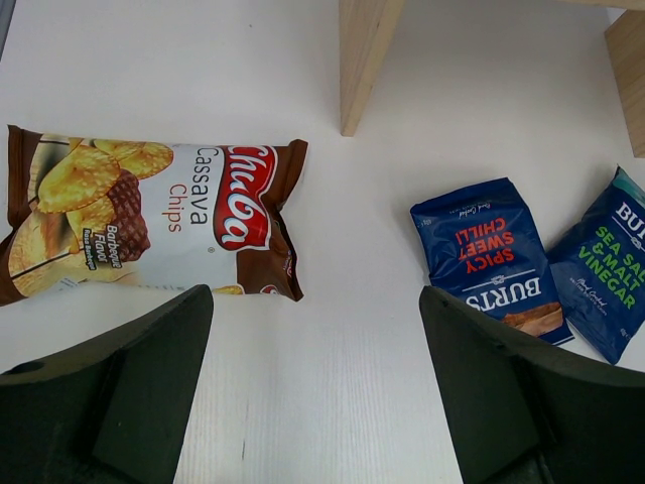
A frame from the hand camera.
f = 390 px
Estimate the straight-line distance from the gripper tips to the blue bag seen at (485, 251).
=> Measured from the fingertips, the blue bag seen at (485, 251) is 30.7 cm away.
